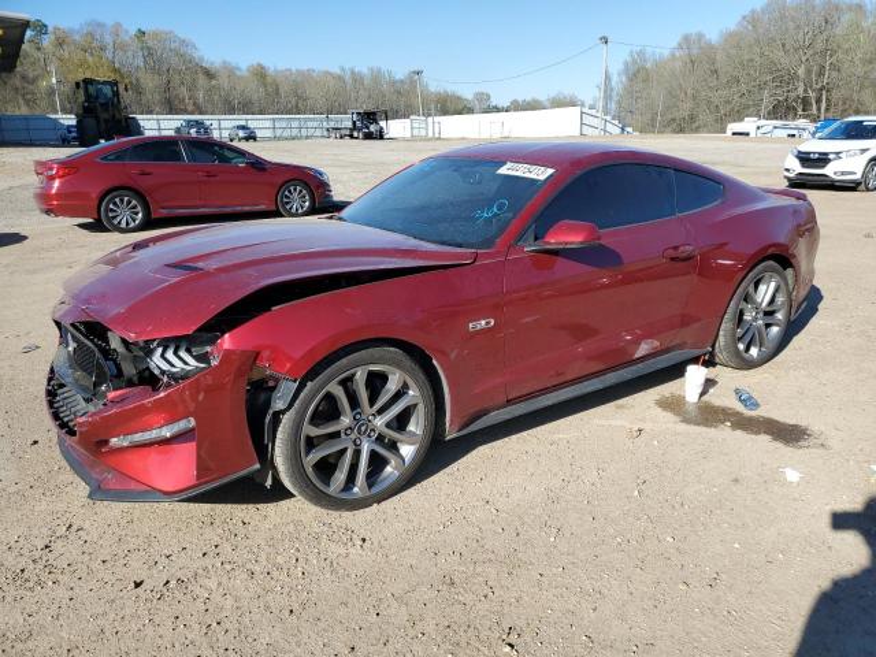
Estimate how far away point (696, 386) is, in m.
4.070
